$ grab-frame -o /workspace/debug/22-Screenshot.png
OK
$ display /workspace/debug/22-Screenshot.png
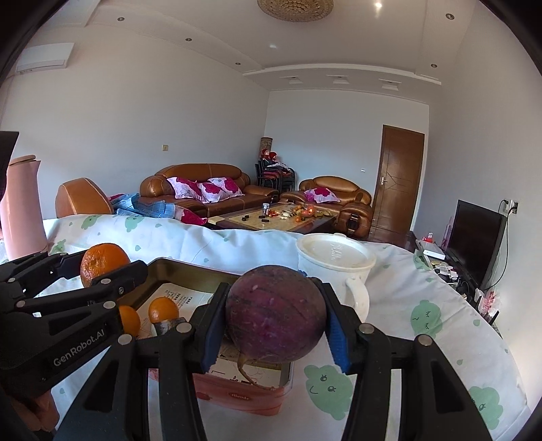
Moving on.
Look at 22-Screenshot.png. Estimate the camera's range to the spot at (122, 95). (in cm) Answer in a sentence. The spot at (122, 95) is at a depth of 164 cm.
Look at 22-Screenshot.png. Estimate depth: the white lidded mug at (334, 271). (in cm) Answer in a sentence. The camera sees the white lidded mug at (334, 271) at a depth of 20 cm.
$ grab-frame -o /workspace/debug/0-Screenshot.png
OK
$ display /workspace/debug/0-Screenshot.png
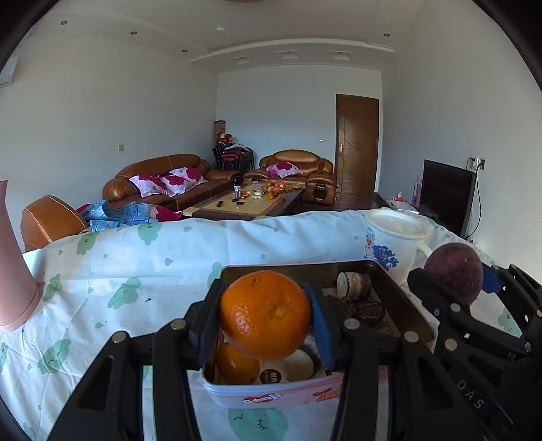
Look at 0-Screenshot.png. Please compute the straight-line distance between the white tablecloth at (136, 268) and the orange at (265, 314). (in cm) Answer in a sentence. Between the white tablecloth at (136, 268) and the orange at (265, 314), the distance is 27 cm.
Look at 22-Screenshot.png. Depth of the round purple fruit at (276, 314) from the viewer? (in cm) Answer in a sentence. The range from the camera to the round purple fruit at (276, 314) is 8 cm.
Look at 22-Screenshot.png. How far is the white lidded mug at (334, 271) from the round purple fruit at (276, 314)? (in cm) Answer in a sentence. The straight-line distance between the white lidded mug at (334, 271) and the round purple fruit at (276, 314) is 14 cm.
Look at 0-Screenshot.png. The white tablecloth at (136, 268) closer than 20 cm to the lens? no
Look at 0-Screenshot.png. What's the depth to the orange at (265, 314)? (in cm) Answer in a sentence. The range from the camera to the orange at (265, 314) is 8 cm.
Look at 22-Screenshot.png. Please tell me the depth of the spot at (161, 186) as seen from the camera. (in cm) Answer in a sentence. The camera is separated from the spot at (161, 186) by 225 cm.
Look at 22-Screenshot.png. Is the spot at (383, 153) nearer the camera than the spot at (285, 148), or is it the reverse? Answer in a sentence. Looking at the spot at (383, 153) and the spot at (285, 148), the camera sits closer to the spot at (383, 153).
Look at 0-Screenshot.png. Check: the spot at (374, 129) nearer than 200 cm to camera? no
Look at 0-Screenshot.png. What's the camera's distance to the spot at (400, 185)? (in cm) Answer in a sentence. In camera coordinates, the spot at (400, 185) has a depth of 267 cm.
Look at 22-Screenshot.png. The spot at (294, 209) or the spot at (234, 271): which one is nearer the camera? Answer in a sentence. The nearer to the camera, of the spot at (294, 209) and the spot at (234, 271), is the spot at (234, 271).
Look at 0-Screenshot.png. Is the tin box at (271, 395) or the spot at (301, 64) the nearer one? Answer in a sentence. Of the tin box at (271, 395) and the spot at (301, 64), the one in front from the camera's view is the tin box at (271, 395).
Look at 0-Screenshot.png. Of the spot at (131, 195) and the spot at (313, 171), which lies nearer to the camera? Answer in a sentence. Measured from the camera, the closer of the spot at (131, 195) and the spot at (313, 171) is the spot at (131, 195).
